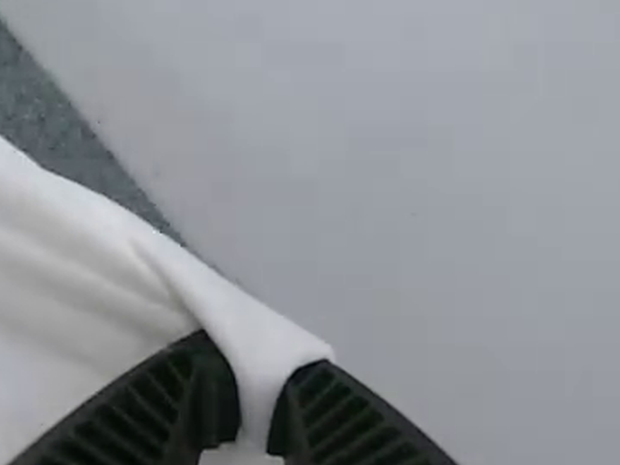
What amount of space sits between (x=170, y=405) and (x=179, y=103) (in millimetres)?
390

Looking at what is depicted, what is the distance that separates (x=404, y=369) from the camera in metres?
0.501

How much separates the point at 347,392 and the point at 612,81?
0.304 metres

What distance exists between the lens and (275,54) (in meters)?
0.437

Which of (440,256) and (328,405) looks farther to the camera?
(440,256)

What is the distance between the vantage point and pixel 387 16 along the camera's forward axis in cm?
39.7

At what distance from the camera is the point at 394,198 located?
0.447 metres

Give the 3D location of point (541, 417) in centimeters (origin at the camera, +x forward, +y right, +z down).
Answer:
(47.7, 14.1, 11.3)

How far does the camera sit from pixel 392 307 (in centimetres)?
48.4

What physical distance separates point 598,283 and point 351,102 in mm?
166

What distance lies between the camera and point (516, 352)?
18.13 inches

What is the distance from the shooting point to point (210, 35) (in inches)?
17.60

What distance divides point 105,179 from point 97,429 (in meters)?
0.405

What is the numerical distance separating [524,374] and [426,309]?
0.069 meters

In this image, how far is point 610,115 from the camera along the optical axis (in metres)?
0.373

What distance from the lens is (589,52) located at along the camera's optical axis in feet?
1.190

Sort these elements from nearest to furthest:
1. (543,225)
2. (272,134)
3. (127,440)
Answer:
(127,440)
(543,225)
(272,134)

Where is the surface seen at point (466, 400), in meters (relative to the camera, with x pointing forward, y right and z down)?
(0.493, 0.099, 0.106)

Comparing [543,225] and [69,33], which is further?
[69,33]

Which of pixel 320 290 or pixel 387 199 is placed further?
pixel 320 290

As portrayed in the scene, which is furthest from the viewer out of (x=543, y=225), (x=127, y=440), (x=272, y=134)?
(x=272, y=134)

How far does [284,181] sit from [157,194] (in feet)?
0.300

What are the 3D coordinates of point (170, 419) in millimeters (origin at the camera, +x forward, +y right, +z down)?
(107, -19, 26)
